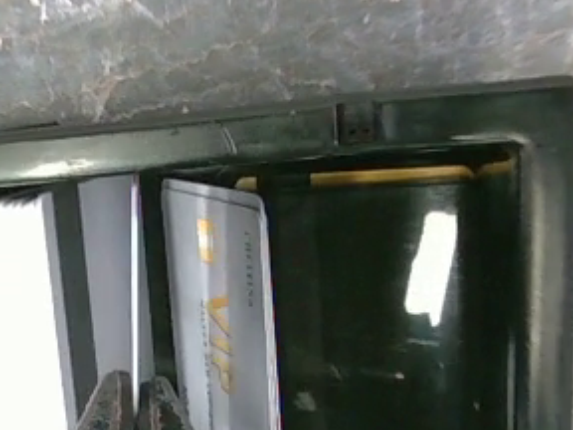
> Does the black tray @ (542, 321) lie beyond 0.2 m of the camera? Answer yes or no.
No.
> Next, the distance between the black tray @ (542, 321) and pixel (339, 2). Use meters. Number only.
0.101
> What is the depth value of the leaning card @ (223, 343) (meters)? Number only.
0.198
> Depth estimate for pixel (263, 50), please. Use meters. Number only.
0.215
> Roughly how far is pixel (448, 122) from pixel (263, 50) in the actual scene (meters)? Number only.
0.088
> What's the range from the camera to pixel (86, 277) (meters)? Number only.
0.190
